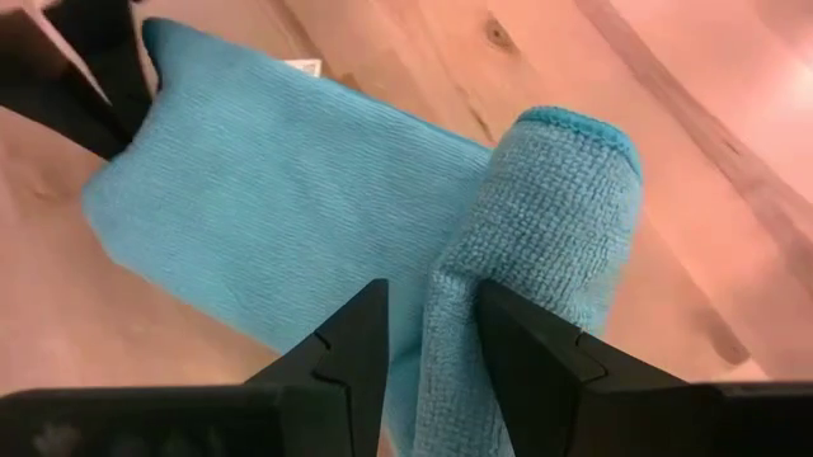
Compared with the jaws, is the light blue towel @ <534, 241> on the left or the right? Answer in a sentence.
Answer:
The answer is right.
From what the wrist cam shows, up or down to be dead-on the light blue towel @ <534, 241>? Answer in a sentence.
Answer:
Shift up.
Report the depth value at the light blue towel @ <534, 241>. No need to be exact. Tell me briefly.
Answer:
About 99 mm from the camera.
